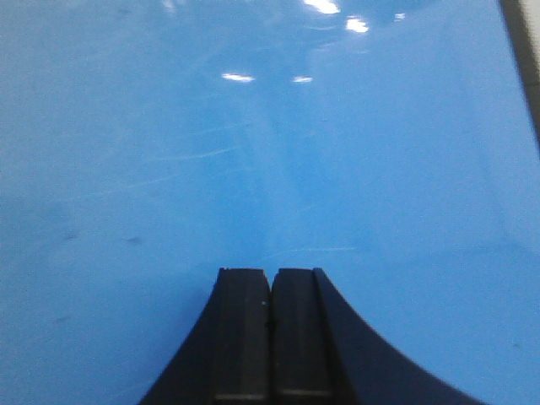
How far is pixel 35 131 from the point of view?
14.0cm

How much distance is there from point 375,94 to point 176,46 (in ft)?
0.258

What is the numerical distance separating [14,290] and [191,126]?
0.078 meters

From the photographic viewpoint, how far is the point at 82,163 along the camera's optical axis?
14.2 cm

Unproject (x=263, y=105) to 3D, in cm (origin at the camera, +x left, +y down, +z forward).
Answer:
(0.2, -3.1, 15.6)

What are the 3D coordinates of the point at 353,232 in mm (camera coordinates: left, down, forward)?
(-33, 17, 162)

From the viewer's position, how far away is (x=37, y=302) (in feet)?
0.448

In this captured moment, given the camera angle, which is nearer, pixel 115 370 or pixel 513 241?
pixel 115 370

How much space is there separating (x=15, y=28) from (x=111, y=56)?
0.102 feet

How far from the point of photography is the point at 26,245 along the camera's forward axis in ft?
0.449

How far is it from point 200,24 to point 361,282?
113mm

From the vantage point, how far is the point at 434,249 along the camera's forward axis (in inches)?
6.75

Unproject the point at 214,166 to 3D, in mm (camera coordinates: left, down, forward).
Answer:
(20, -8, 151)

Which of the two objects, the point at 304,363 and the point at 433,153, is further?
the point at 433,153

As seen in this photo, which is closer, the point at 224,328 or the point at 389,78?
the point at 224,328

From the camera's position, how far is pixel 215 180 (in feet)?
0.492

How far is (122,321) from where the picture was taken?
141 mm

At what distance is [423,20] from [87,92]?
0.135 metres

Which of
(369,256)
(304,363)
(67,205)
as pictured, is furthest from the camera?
(369,256)

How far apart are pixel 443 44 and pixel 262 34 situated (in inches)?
3.09

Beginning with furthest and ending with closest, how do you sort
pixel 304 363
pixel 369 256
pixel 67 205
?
pixel 369 256 → pixel 67 205 → pixel 304 363

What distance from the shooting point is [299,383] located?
0.237 feet

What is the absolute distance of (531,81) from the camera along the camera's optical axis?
0.607 ft
